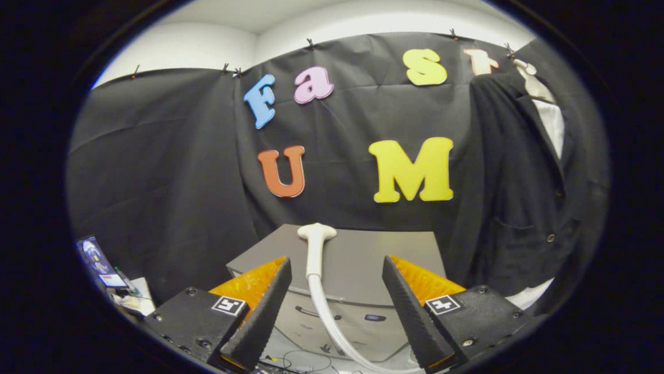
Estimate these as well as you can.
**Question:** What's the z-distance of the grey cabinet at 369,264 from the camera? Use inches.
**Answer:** 14.6 inches

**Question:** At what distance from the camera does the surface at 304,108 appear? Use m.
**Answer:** 0.777 meters

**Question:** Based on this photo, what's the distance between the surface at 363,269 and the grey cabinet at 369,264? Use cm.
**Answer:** 2.4 centimeters

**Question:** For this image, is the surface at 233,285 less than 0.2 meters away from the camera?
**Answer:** yes

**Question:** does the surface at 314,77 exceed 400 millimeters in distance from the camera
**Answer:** yes

